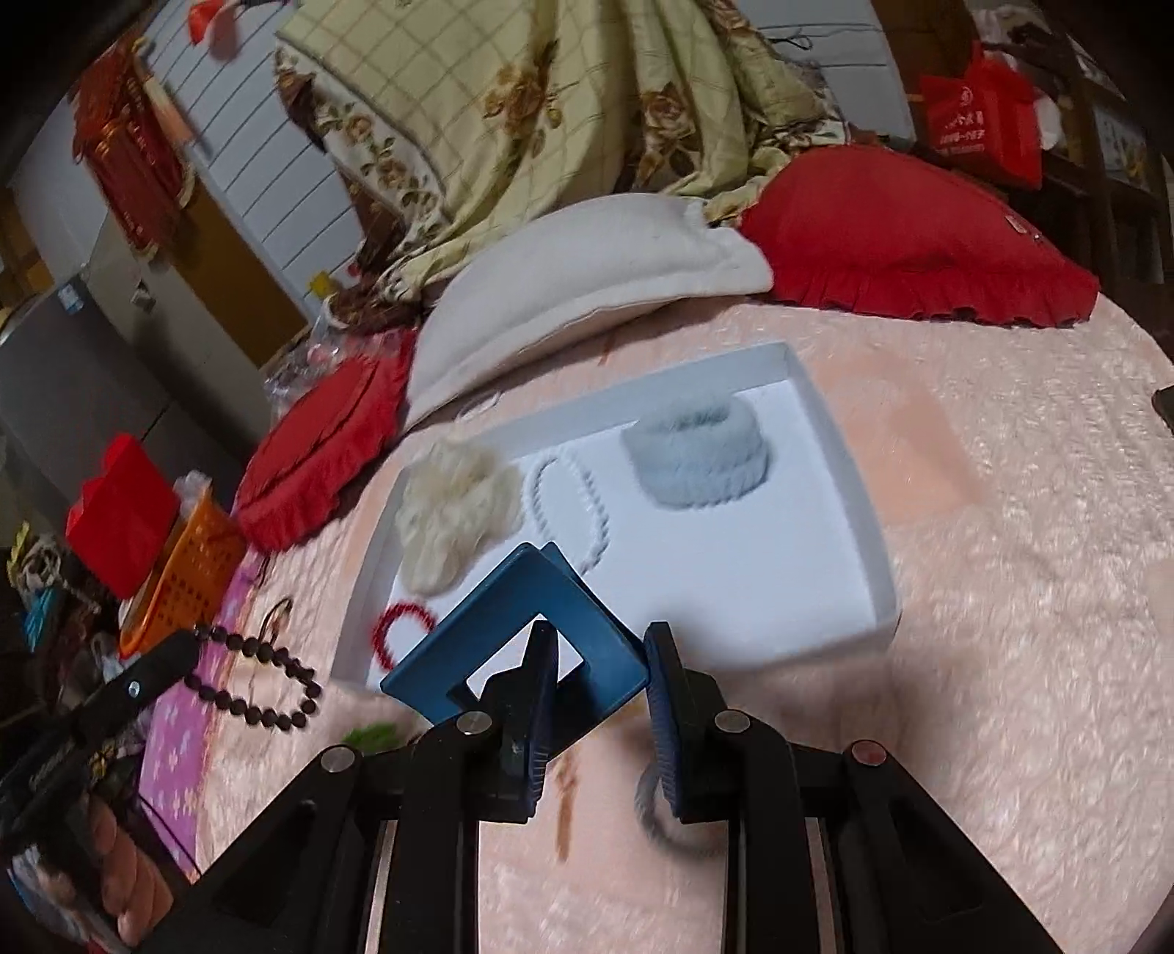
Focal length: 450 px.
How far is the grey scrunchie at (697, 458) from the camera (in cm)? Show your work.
Physical span ~ 5.7 cm
Opposite edges: (685, 408), (714, 505)
Span in pixels = sqrt((714 - 685)**2 + (505 - 408)**2) = 101 px
Depth = focal length * physical span / span in pixels = 450 * 5.7 / 101 = 25.4 cm
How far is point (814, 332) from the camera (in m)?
0.303
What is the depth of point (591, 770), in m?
0.193
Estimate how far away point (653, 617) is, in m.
0.229
